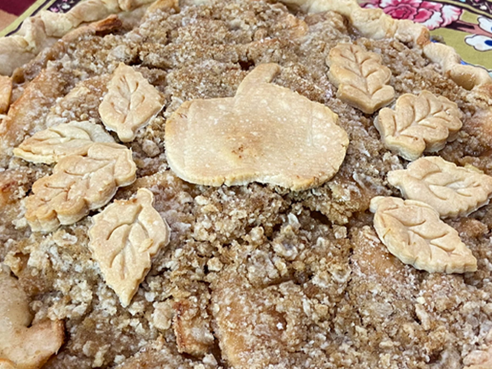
1. In the real world, how wide is the pastry leaf cutout located at <127, 242>? Roughly is fine.
~32 millimetres
